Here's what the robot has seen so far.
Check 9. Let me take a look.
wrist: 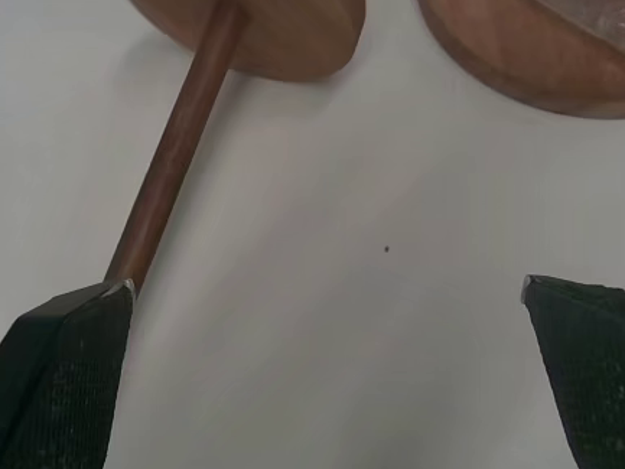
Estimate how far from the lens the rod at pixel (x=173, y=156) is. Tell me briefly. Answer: 18.2 centimeters.
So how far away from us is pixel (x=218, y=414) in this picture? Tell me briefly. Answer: Looks like 18.5 centimeters.
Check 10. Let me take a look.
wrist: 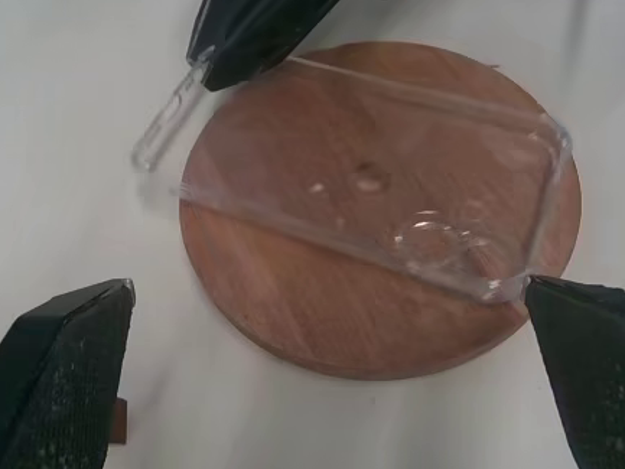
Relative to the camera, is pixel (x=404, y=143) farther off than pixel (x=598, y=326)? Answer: Yes.
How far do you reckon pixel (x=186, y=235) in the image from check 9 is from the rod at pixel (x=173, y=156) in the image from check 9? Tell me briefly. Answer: Around 4.0 centimeters.
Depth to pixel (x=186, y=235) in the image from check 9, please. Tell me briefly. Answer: 21.2 centimeters, roughly.
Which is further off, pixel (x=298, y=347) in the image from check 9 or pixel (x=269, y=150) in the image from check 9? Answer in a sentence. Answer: My answer is pixel (x=269, y=150) in the image from check 9.
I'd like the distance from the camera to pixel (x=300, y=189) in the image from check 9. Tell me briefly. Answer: Roughly 21.6 centimeters.
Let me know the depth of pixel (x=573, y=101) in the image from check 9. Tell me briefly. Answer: Looks like 21.7 centimeters.
